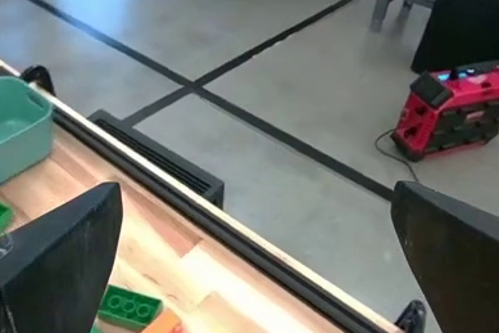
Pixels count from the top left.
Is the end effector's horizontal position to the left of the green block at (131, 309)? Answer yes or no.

no

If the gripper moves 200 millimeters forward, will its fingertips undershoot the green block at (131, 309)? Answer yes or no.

yes

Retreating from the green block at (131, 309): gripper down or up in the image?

up

